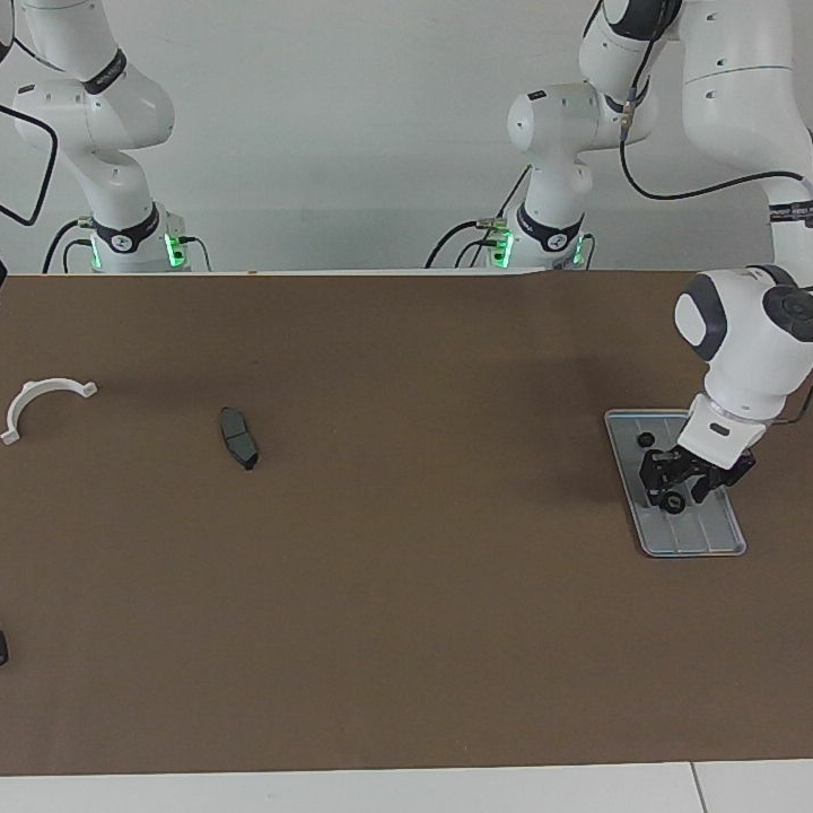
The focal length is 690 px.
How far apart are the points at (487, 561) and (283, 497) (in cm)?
29.3
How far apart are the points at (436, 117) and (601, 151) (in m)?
0.643
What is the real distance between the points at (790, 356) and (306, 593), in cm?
61.7
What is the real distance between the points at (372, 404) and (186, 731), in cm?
52.1
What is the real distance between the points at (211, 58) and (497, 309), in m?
0.896
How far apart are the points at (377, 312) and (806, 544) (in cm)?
72.3
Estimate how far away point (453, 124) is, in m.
1.707
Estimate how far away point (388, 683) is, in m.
0.838
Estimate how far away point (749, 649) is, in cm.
86.9
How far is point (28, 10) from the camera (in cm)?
95.7
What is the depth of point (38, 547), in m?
0.930
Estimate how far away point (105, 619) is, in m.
0.876
